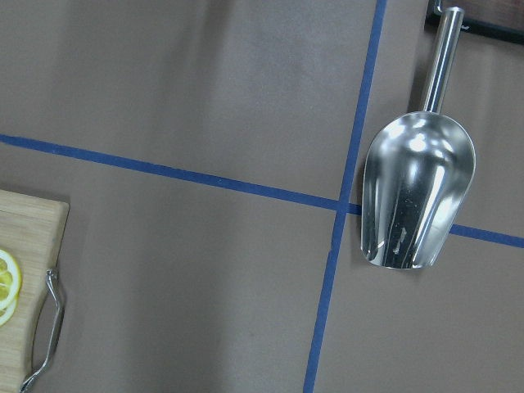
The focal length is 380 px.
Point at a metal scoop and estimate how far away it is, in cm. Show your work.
Location: (419, 171)
Opposite edges: (390, 123), (474, 162)
Size in pixels = sqrt((474 - 390)**2 + (162 - 123)**2) = 93 px
Actual size ~ 8.2 cm
Distance from the camera = focal length * actual size / size in pixels = 380 * 8.2 / 93 = 33.5 cm
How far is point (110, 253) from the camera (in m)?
0.37
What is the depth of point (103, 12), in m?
0.38
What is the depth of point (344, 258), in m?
0.37
